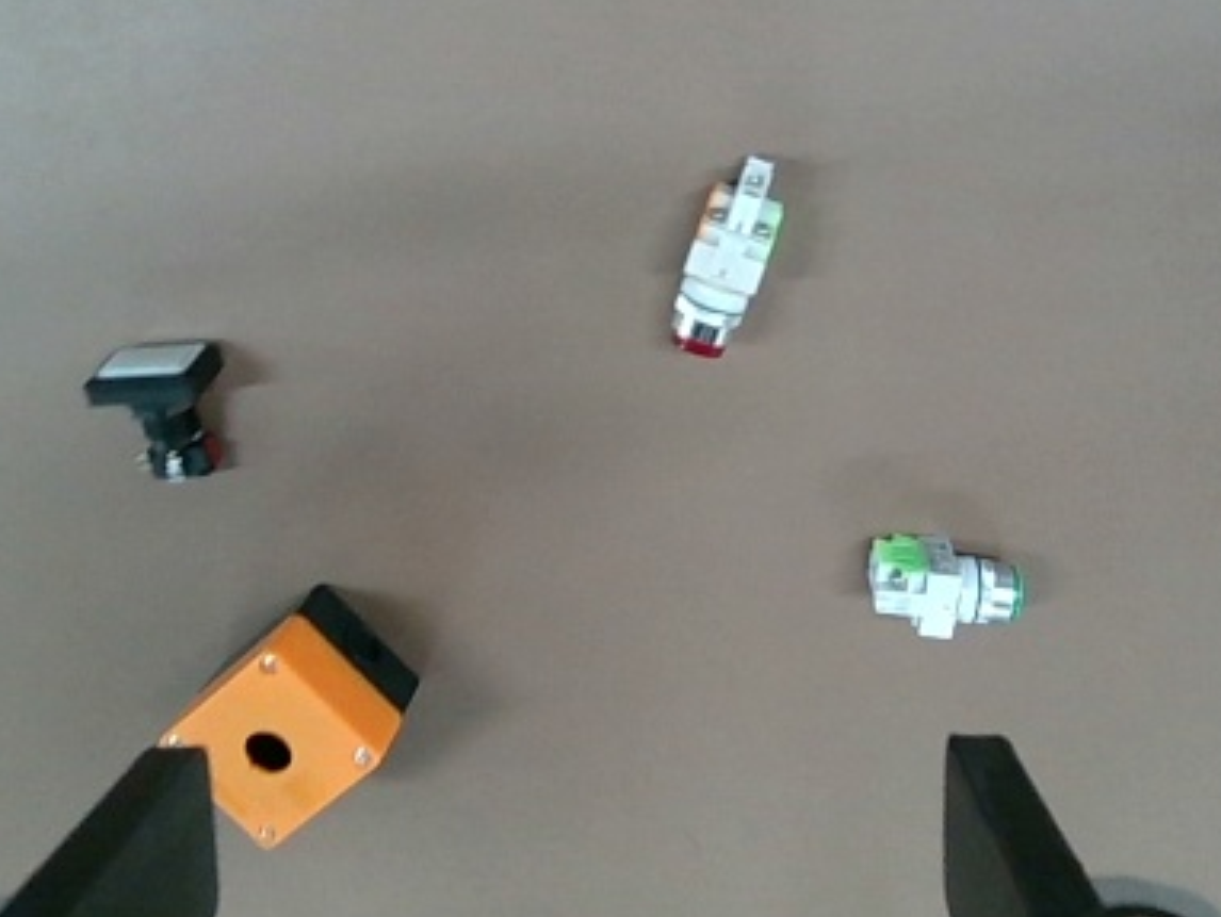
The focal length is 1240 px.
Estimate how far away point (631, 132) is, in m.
0.52
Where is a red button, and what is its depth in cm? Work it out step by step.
Position in the image: (727, 257)
Opposite edges: (697, 349), (761, 158)
Size in the image = √((761 - 697)² + (349 - 158)²) = 201 px
True size ≈ 8.2 cm
Distance from the camera = focal length × true size / size in the image = 1240 × 8.2 / 201 = 50.6 cm
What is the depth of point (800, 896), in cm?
61.2
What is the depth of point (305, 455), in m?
0.57
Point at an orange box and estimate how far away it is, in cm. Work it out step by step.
Position in the image: (292, 720)
Opposite edges: (240, 659), (356, 782)
Size in the image = √((356 - 240)² + (782 - 659)²) = 169 px
True size ≈ 7.4 cm
Distance from the camera = focal length × true size / size in the image = 1240 × 7.4 / 169 = 54.3 cm
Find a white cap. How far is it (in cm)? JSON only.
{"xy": [161, 400], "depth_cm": 53.4}
